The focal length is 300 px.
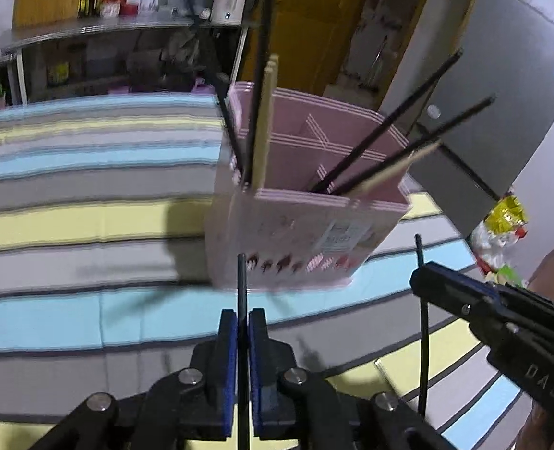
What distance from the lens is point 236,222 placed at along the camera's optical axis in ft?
0.63

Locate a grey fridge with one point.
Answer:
(499,103)

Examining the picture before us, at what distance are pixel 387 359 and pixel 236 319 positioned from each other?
0.652 feet

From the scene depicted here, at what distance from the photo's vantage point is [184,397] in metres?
0.07

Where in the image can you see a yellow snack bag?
[507,209]

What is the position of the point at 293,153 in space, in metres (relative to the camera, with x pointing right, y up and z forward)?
(0.012, 0.051, 0.208)

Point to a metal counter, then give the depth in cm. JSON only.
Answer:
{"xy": [70, 26], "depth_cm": 74.5}

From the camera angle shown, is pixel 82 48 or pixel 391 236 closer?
pixel 391 236

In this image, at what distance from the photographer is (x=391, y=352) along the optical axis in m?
0.25

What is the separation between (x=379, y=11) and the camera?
290.2 cm

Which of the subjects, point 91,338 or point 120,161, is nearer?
point 91,338

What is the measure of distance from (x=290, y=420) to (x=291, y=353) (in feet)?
0.10

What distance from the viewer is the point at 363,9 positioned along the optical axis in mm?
2678

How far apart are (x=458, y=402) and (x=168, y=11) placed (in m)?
1.70

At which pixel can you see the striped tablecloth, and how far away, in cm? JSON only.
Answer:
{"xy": [53, 219], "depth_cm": 22.4}

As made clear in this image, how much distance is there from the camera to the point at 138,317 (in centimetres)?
19.9

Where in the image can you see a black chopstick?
(243, 286)

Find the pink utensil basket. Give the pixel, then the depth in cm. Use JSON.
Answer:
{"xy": [307, 219], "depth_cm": 19.7}

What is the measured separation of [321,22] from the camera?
1527 mm

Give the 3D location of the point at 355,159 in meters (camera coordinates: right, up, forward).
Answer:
(0.053, 0.044, 0.191)

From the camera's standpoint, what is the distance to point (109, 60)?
1.10 metres

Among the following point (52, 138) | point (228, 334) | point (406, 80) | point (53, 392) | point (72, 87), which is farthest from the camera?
point (406, 80)

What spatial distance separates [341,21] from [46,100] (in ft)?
5.94
